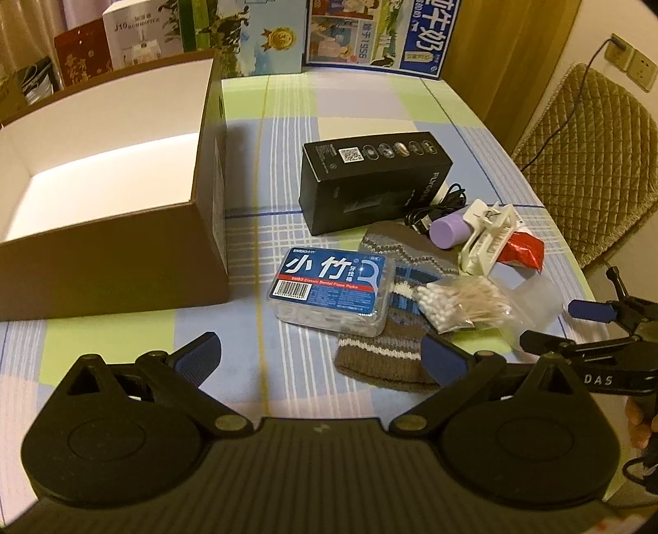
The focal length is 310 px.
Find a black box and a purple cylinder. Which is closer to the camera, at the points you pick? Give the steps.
Black box: at (371, 178), depth ≈ 23.3 cm
Purple cylinder: at (448, 230), depth ≈ 25.8 cm
Compare the depths: 23.3 < 25.8
Closer to the camera: black box
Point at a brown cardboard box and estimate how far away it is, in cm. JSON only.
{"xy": [113, 173], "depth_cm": 30.9}
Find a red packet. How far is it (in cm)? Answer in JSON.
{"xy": [524, 251], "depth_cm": 26.2}
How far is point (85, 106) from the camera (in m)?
0.26
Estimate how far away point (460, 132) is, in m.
0.42
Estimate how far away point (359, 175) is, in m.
0.23
